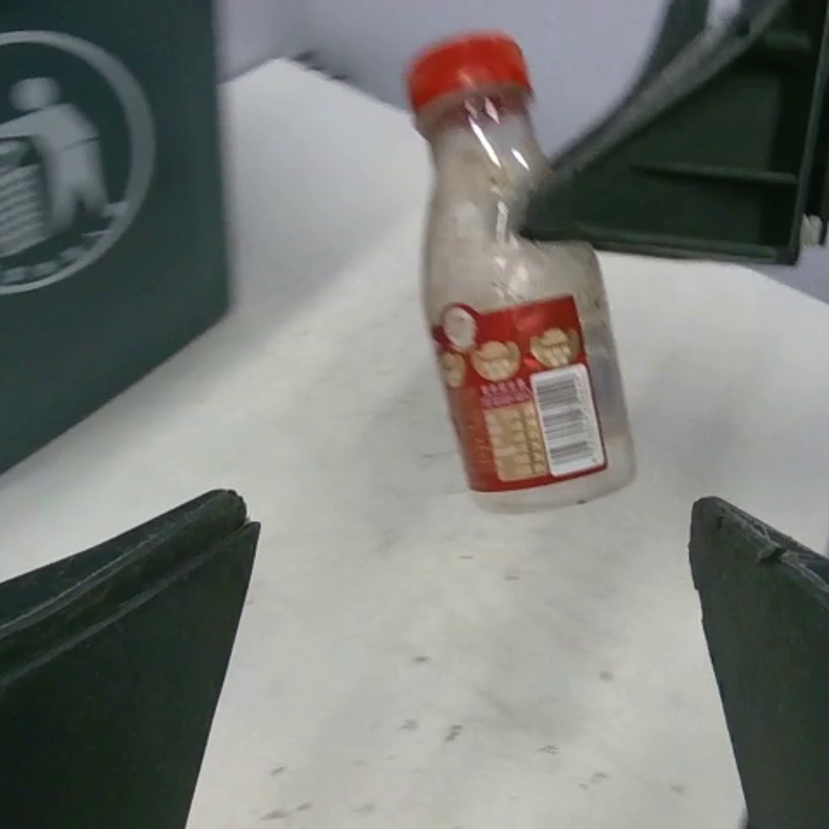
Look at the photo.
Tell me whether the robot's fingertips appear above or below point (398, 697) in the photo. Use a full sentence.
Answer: In the photo, the robot's fingertips are above point (398, 697).
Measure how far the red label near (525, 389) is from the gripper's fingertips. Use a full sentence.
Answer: The red label near (525, 389) lies roughly 83 mm from the fingertips.
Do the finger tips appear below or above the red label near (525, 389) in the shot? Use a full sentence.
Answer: The finger tips appear below the red label near (525, 389) in the shot.
